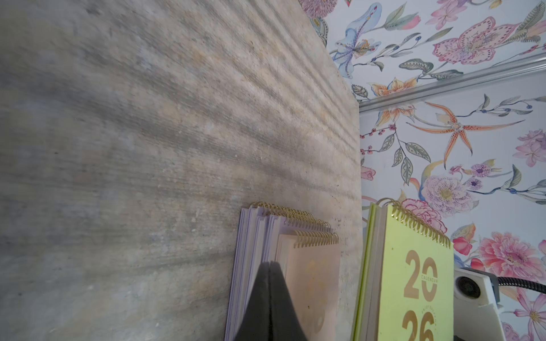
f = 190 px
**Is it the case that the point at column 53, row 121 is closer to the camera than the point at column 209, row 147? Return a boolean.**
true

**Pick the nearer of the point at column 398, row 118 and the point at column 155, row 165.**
point at column 155, row 165

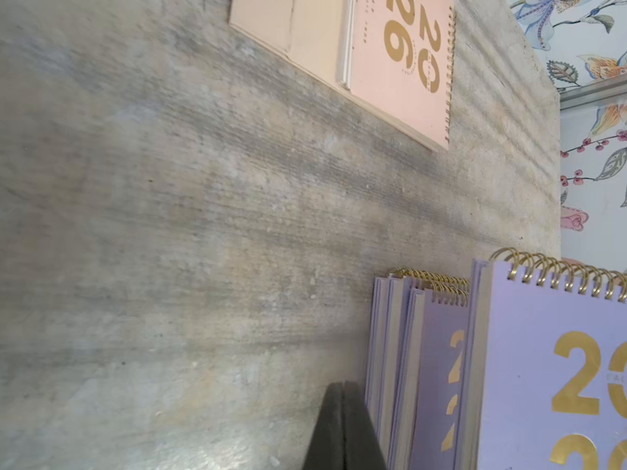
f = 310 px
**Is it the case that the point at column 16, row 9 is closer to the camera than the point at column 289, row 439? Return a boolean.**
true

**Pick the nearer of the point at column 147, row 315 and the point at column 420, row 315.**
point at column 147, row 315

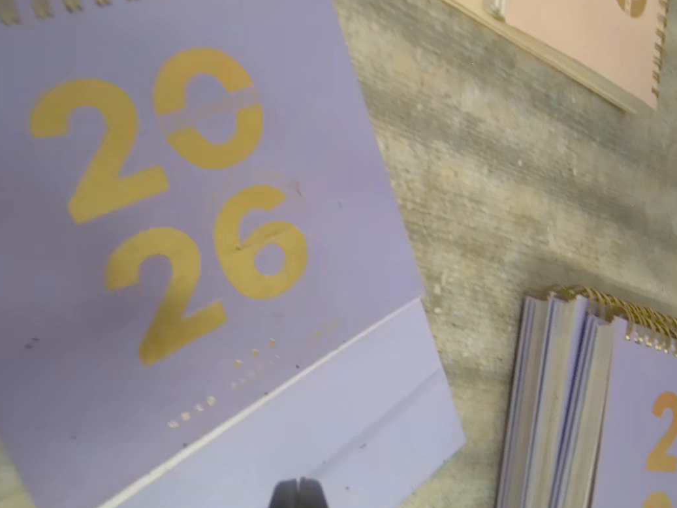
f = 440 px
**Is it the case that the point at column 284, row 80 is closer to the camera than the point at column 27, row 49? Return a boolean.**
false

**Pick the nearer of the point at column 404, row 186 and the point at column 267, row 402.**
point at column 267, row 402

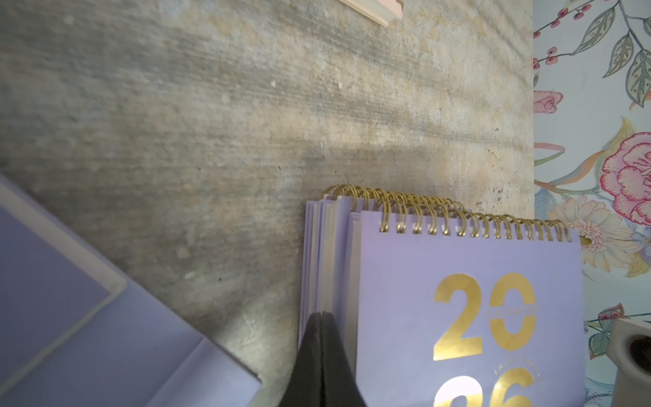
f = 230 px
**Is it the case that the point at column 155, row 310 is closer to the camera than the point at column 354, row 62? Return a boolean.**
true

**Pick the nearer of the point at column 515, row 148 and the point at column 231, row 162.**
point at column 231, row 162

